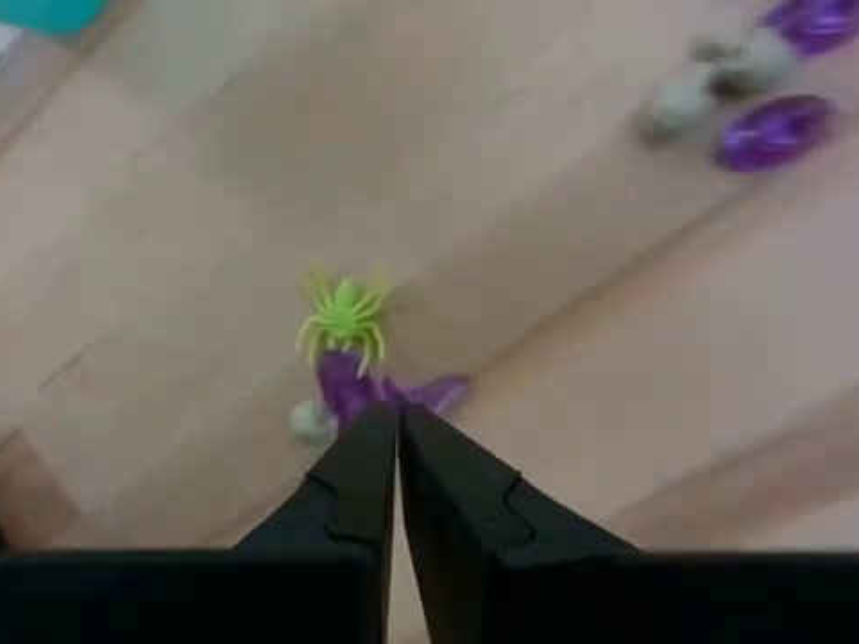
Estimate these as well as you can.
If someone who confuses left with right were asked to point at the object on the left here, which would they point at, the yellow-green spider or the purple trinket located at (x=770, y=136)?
the purple trinket
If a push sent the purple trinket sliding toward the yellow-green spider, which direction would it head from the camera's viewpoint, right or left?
left
